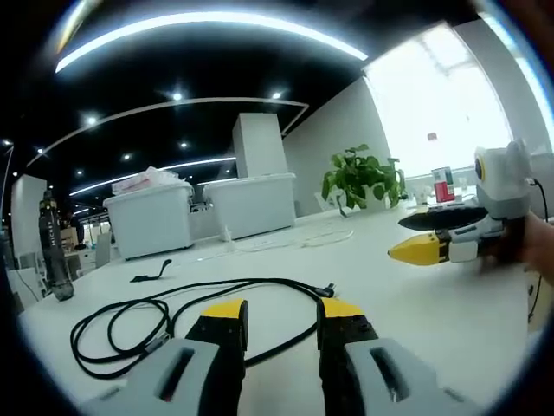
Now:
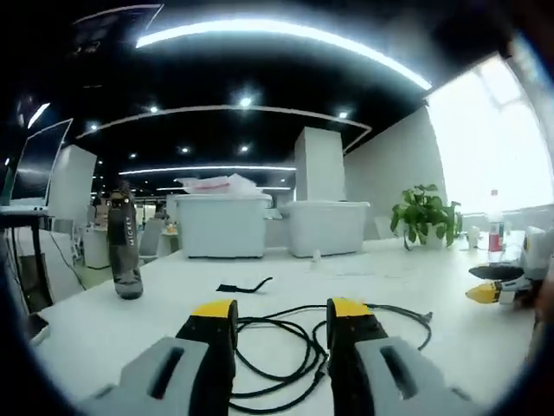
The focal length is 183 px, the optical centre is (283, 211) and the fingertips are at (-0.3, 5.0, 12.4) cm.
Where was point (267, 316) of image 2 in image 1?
[149, 297]
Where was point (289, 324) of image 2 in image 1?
[162, 302]
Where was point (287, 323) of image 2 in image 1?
[159, 302]
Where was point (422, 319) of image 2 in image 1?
[318, 293]
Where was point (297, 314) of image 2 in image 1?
[182, 293]
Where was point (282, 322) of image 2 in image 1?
[158, 301]
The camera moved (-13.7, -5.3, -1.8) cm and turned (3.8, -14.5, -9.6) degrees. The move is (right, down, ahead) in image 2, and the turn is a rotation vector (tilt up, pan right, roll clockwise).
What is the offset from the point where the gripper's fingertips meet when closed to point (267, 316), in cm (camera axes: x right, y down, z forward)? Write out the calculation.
Same point in image 1: (149, 297)
Lens distortion: too large to triangulate
Estimated depth ≈ 25.7 cm
Right of the camera ≈ -2.6 cm
Down from the camera ≈ 16.8 cm
From the fingertips = (right, down, depth) - fingertips = (-2.6, 16.8, 25.7) - (-0.3, 5.0, 12.4) = (-2.3, 11.8, 13.3) cm
Between the fingers? no
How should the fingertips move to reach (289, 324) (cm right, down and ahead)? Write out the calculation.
Same point in image 1: (162, 302)
Lens distortion: too large to triangulate
Estimated depth ≈ 23.0 cm
Right of the camera ≈ 0.9 cm
Down from the camera ≈ 16.5 cm
From the fingertips = (right, down, depth) - fingertips = (0.9, 16.5, 23.0) - (-0.3, 5.0, 12.4) = (1.2, 11.5, 10.6) cm
Between the fingers? no
